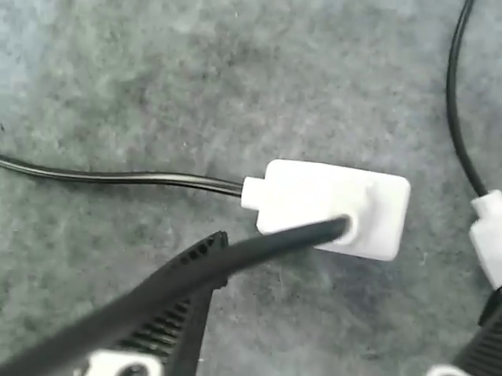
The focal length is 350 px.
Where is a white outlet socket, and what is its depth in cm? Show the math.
Pixel: (334, 205)
Edge pixels: (242, 191), (403, 220)
Span in pixels = sqrt((403 - 242)^2 + (220 - 191)^2) = 164 px
Real span ≈ 5.6 cm
Depth = focal length * real span / span in pixels = 350 * 5.6 / 164 = 12.0 cm
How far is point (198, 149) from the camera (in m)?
0.14
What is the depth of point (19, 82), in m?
0.14
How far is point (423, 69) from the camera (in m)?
0.15
